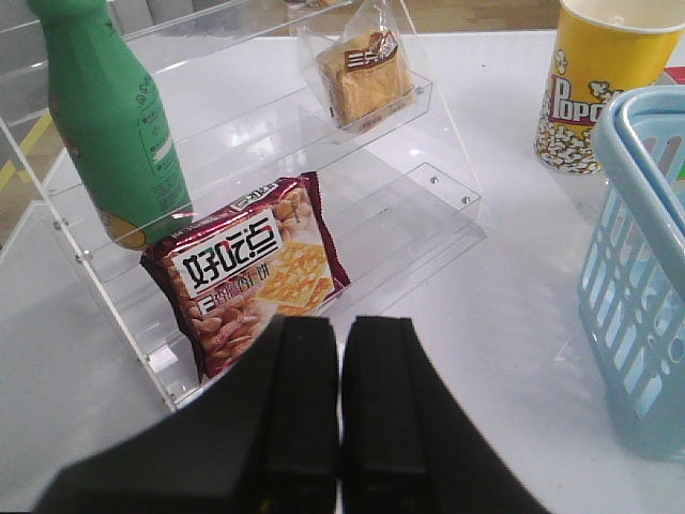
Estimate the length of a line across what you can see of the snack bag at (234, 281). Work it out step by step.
Real size ~ 13.5 cm
Opposite edges: (175, 314), (327, 232)
Apparent size = sqrt((327 - 175)**2 + (314 - 232)**2) = 173 px
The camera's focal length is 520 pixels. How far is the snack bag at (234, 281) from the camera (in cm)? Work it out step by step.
Depth = focal length * real size / apparent size = 520 * 13.5 / 173 = 40.6 cm
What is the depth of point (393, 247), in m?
0.528
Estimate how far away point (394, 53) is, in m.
0.454
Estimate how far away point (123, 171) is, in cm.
34.2
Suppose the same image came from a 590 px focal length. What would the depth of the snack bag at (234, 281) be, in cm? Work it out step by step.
Depth = focal length * real size / apparent size = 590 * 13.5 / 173 = 46.0 cm
